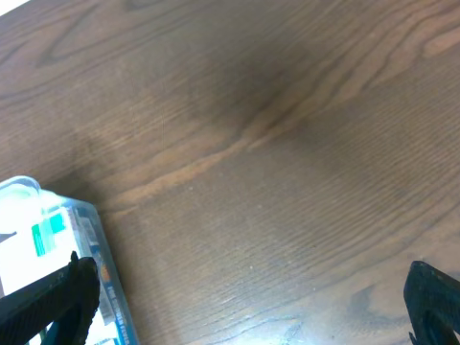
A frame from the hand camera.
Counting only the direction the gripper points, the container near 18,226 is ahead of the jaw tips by 19.0 cm.
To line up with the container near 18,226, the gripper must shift left.
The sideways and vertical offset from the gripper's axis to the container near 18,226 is 23.9 cm left and 11.1 cm down.
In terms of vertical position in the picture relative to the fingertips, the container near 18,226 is further up.
